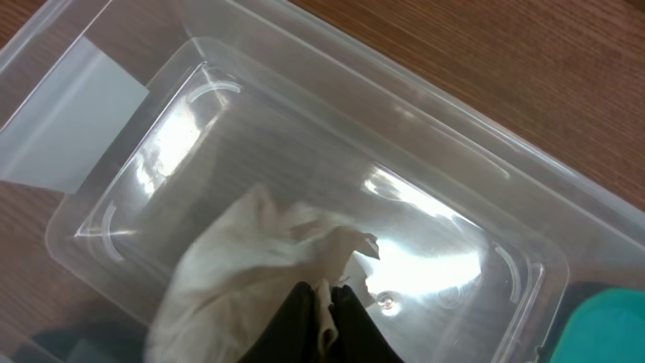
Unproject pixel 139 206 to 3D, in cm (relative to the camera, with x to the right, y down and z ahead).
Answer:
(-13.0, 1.7, 23.0)

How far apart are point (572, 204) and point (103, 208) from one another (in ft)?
0.920

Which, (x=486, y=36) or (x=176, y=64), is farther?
(x=486, y=36)

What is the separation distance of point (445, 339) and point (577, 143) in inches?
7.04

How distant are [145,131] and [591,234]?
281 mm

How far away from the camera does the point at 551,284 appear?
8.81 inches

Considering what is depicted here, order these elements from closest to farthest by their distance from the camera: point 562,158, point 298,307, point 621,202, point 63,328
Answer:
1. point 298,307
2. point 621,202
3. point 63,328
4. point 562,158

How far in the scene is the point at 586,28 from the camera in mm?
263

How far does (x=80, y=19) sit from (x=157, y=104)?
8.4 centimetres

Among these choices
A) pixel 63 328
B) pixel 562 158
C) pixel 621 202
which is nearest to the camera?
pixel 621 202

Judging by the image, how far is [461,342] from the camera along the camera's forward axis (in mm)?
222

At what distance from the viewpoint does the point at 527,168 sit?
5.85 inches

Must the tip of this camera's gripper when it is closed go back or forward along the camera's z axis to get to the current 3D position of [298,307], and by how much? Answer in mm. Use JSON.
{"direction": "back", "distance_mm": 19}

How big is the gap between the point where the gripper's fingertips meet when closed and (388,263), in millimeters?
143

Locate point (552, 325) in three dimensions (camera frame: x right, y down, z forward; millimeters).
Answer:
(155, 96, 219)

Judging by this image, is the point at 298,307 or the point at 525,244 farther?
the point at 525,244

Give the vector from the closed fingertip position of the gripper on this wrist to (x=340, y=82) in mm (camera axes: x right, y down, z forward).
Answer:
(10, -89, 84)

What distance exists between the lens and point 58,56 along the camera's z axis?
15.4cm

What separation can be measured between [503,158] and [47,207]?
290 mm

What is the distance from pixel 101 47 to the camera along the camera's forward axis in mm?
169

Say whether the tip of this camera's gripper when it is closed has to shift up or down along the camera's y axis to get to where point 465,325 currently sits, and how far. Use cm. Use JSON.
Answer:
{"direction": "down", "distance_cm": 6.4}

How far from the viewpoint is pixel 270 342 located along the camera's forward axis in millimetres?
61

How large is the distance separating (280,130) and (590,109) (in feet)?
0.791

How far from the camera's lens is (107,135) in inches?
8.05

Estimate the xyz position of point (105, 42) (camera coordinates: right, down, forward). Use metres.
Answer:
(-0.114, -0.073, 0.170)

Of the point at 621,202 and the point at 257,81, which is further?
the point at 257,81

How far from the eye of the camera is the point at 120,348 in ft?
0.710
